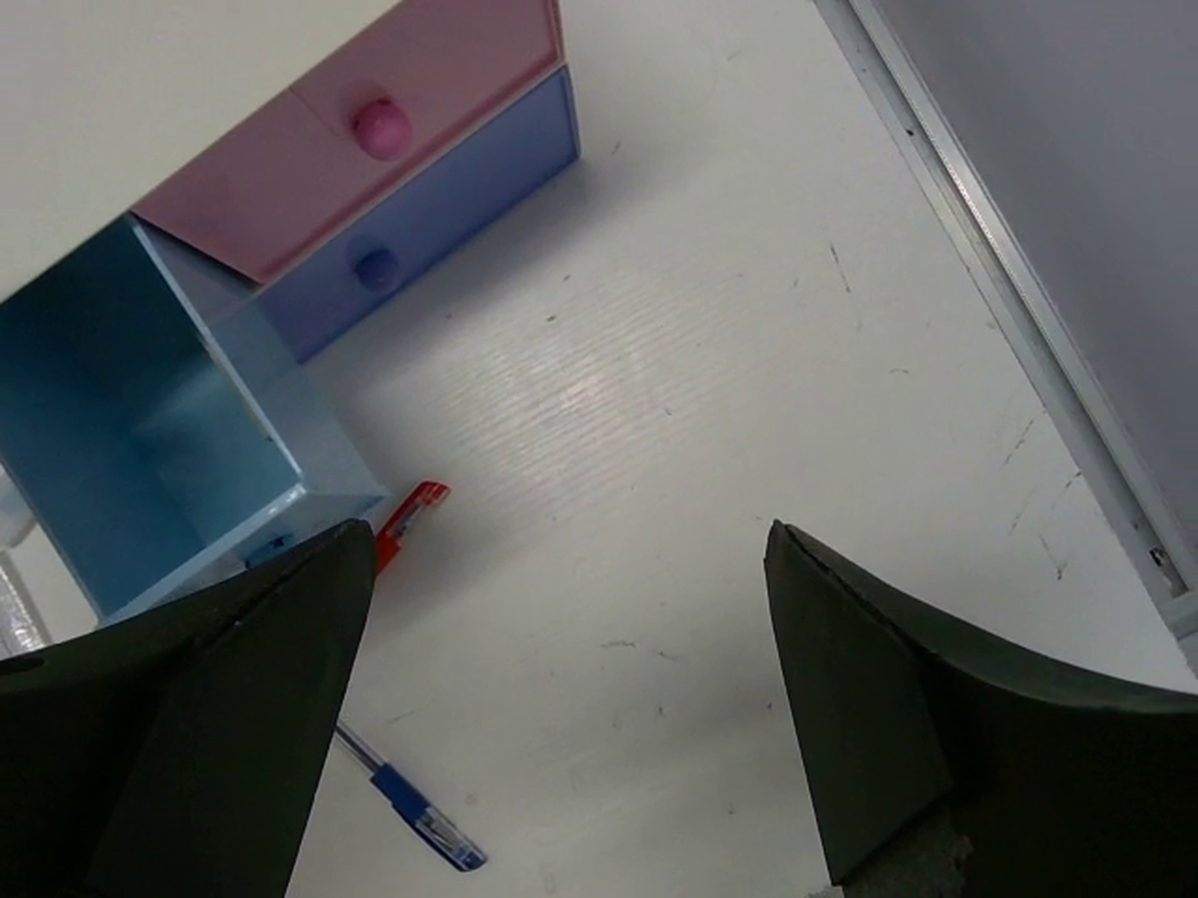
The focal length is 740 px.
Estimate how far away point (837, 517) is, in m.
0.347
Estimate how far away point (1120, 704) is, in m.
0.061
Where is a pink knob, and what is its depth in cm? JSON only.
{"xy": [380, 122], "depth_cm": 24.5}
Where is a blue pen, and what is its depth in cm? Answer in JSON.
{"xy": [435, 827], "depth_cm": 34.4}
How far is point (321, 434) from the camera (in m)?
0.254
